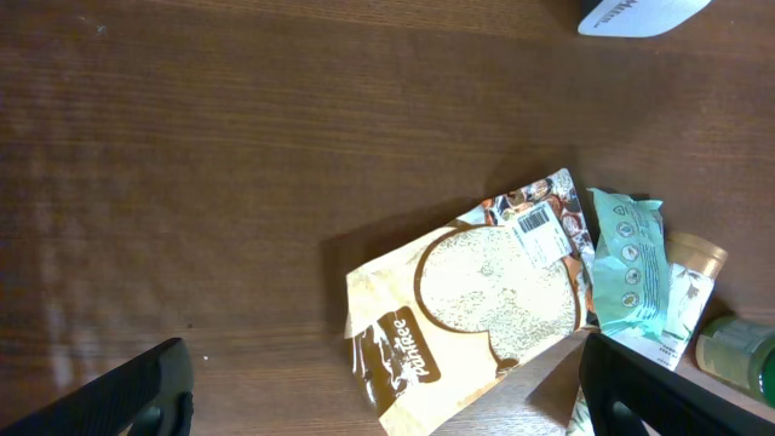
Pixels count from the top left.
[request] To shift a digital zoom from framing the green jar at (735,343) to framing the barcode label at (530,222), which horizontal direction must the view pan in the image, left or right?
[reply] Left
[request] A list of the two items meant to run from right to left was accidentally written left to right. Which item heads that mistaken list, the barcode label at (530,222) or the green jar at (735,343)?
[reply] The barcode label
